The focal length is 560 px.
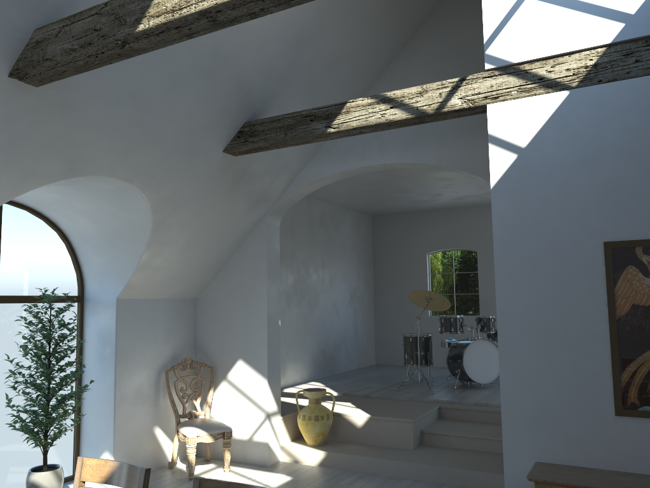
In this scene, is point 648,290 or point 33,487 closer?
point 648,290

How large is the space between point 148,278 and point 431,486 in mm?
3443

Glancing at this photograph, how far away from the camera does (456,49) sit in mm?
5380

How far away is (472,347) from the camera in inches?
308

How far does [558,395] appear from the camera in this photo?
3.54 meters

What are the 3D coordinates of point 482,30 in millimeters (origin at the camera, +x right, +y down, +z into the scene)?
(1472, -2002, 5276)

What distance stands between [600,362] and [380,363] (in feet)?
25.5

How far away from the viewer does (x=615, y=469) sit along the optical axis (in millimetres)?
3359

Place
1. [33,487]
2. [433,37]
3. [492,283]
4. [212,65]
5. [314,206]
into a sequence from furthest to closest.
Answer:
[492,283]
[314,206]
[433,37]
[33,487]
[212,65]

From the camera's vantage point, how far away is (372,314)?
11.1 metres

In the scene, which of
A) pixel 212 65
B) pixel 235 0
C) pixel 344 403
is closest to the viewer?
pixel 235 0

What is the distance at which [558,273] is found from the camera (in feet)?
11.8

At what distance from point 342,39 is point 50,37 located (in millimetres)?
2573

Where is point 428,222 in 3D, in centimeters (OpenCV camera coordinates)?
(199, -42, 1077)

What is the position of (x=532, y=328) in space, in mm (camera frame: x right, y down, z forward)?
(1347, 549, 3647)

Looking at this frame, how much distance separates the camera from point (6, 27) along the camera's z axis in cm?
313

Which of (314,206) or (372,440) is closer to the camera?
(372,440)

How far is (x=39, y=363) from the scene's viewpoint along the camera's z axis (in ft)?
16.2

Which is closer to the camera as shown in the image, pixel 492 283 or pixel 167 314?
pixel 167 314

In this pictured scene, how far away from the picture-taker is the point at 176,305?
21.0ft

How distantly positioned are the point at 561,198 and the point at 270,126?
243cm

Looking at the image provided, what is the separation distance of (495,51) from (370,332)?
25.1ft

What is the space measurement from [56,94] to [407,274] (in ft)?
26.7
